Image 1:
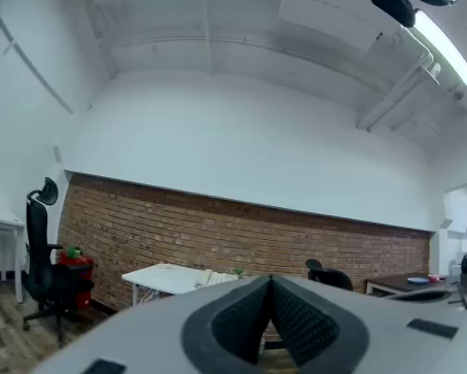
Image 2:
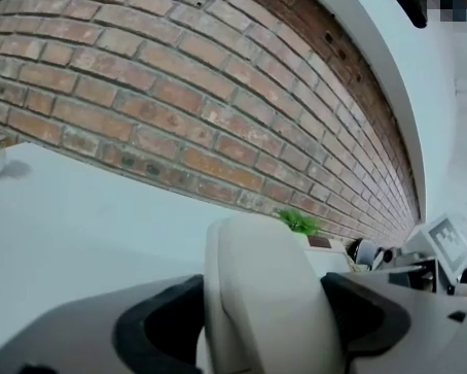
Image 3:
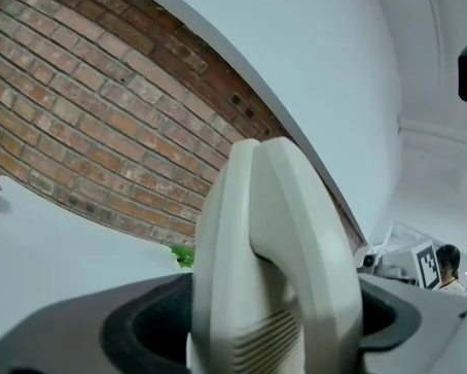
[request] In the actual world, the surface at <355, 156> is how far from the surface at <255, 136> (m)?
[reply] 0.71
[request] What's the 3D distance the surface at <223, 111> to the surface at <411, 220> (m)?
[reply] 3.68
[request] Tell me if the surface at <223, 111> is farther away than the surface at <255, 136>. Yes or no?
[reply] no
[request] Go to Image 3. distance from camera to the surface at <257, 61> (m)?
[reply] 0.40
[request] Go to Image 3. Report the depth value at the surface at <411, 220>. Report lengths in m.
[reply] 1.72
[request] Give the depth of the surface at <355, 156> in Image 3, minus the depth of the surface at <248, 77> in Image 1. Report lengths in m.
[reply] -1.06
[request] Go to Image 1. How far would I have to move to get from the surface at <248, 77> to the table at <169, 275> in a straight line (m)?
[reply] 2.32
